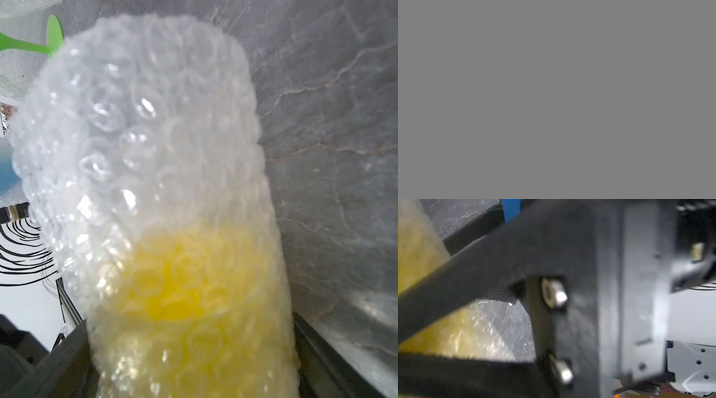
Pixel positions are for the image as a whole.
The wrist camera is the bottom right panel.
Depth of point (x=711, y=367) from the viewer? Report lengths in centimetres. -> I'd estimate 38.0 centimetres.
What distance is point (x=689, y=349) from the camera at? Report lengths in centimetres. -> About 40.4 centimetres from the camera.
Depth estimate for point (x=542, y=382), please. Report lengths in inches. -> 2.8 inches from the camera.
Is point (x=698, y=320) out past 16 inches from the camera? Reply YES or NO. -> YES
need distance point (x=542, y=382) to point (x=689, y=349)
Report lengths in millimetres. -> I'd say 394 millimetres.
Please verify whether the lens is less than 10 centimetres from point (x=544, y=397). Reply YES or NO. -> YES
